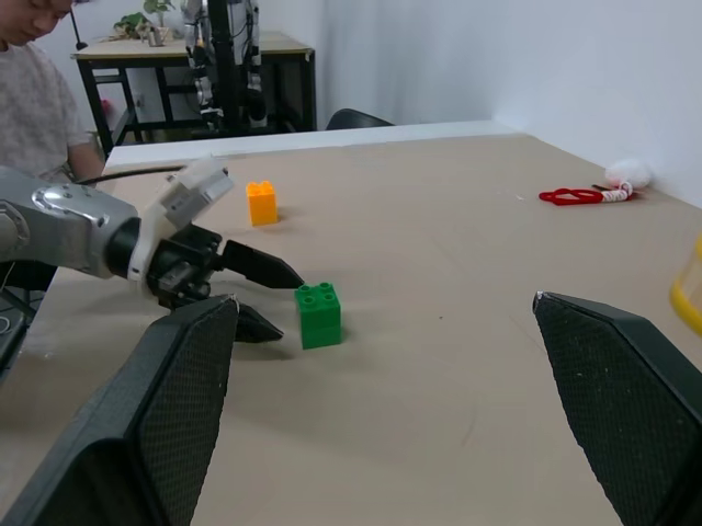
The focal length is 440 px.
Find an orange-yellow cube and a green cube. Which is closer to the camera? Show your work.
Orange-yellow cube: pixel (261, 194), depth ~ 49.5 cm
Green cube: pixel (318, 301), depth ~ 32.2 cm
Comparison: 32.2 < 49.5
Closer: green cube
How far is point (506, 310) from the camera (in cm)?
37.4
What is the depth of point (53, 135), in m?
1.059
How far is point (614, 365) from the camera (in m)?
0.073
